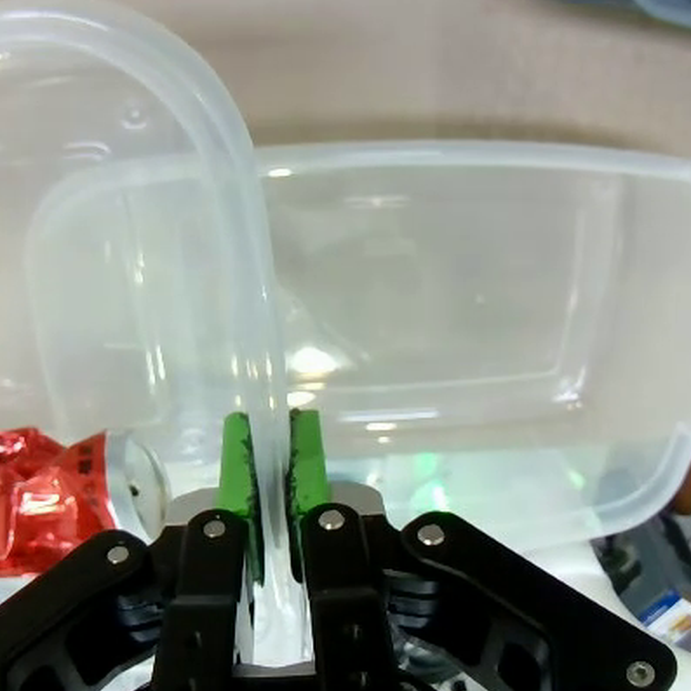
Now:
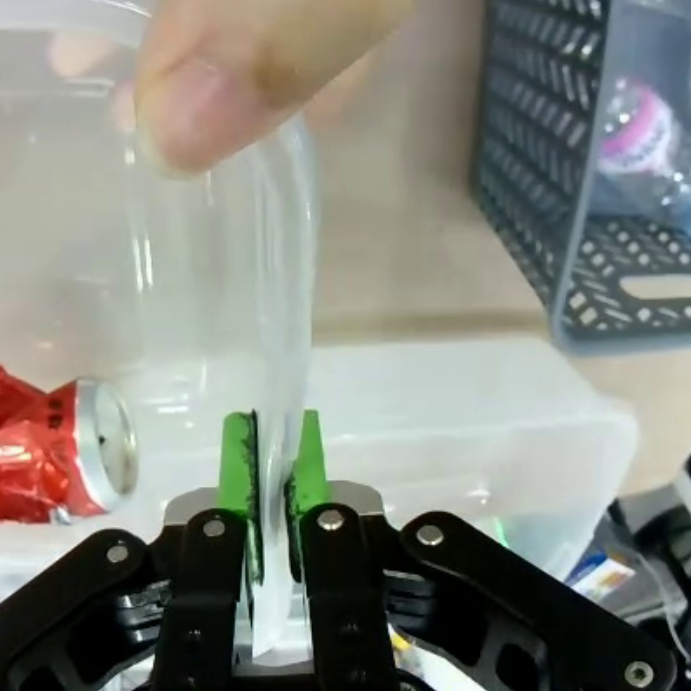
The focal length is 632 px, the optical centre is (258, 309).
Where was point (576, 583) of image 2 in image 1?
[647, 628]
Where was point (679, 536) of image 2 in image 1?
out of view
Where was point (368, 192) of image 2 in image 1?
out of view
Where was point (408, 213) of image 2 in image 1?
out of view
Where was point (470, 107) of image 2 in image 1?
out of view
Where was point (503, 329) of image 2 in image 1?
[572, 148]
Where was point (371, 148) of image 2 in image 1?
out of view
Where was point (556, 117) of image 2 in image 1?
out of view
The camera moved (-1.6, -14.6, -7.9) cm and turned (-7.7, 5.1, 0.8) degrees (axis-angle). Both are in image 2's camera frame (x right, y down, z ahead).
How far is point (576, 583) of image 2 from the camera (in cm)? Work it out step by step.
Match in image 1: (647, 628)
Lens distortion: too large to triangulate
Estimated depth: about 139.4 cm
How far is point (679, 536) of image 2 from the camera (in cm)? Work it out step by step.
Match in image 1: out of view, so can't triangulate
Estimated depth: about 207.5 cm
